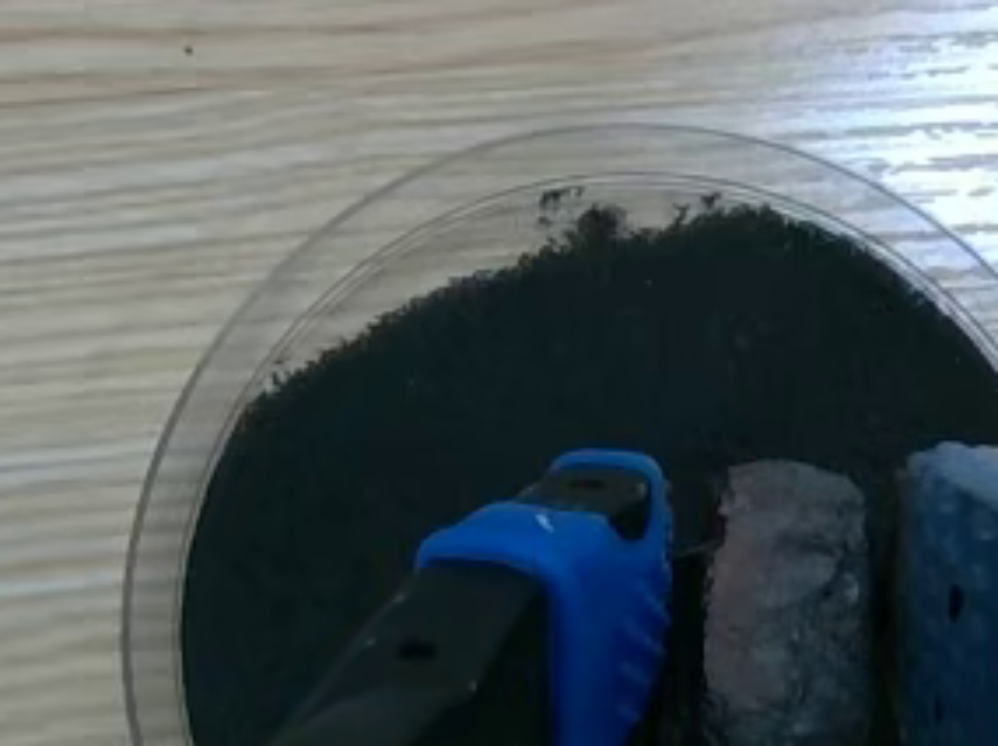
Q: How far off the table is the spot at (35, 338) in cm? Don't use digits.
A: Zero centimetres
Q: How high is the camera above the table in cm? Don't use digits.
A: Thirteen centimetres
